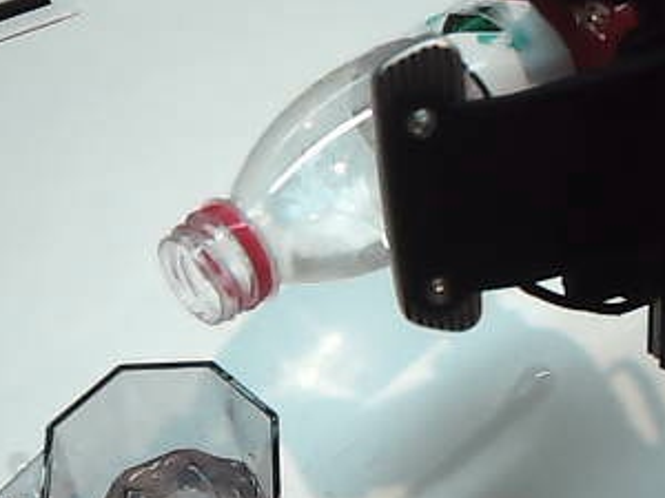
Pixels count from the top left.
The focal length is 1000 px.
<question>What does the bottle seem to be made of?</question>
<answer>The bottle seems to be made of clear plastic.</answer>
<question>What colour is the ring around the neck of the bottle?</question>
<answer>Red</answer>
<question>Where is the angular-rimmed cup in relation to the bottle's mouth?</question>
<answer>Below the bottle's mouth</answer>
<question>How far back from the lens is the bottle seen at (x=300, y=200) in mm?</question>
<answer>Around 276 millimetres.</answer>
